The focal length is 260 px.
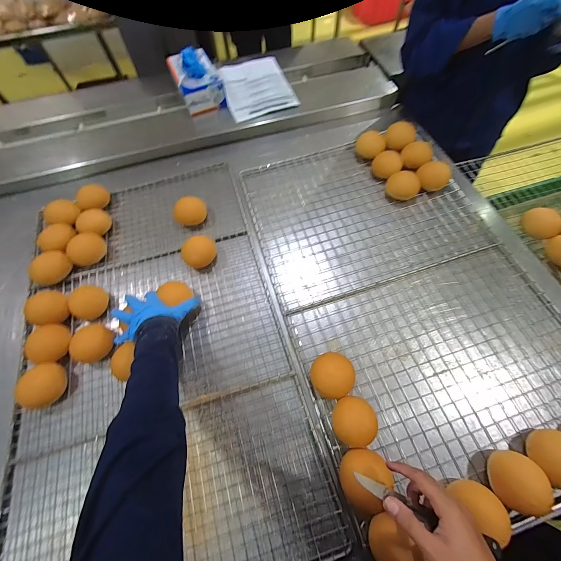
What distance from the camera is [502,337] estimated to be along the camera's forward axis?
1.681ft

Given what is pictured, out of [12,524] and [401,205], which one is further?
[401,205]

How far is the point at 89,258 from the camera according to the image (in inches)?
24.42

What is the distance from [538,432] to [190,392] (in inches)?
23.80

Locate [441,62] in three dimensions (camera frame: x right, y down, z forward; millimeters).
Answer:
(440, -596, 700)

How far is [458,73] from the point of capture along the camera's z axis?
2.300 feet

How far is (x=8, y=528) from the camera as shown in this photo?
0.418m

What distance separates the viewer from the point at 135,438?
28.4 centimetres

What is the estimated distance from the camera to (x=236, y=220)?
665 mm

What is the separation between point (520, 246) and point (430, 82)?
0.534m

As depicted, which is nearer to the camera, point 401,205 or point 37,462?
point 37,462

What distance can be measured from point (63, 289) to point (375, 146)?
0.878m

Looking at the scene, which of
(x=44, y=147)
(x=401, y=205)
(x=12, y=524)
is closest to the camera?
(x=12, y=524)

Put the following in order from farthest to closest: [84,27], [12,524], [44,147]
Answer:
[84,27], [44,147], [12,524]

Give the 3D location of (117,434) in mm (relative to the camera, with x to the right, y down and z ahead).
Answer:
(-185, 176, 292)

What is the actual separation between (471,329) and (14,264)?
110.4cm

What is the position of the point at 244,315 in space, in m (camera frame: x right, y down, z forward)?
(-0.078, 0.077, 0.558)

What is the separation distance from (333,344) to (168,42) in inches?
61.10

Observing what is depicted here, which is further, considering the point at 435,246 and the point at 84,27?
the point at 84,27

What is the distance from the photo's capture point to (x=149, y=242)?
0.669m

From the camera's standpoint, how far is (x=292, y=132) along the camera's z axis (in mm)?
802

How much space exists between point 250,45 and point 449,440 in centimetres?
205.0

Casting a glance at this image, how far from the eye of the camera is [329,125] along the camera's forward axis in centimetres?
81.7
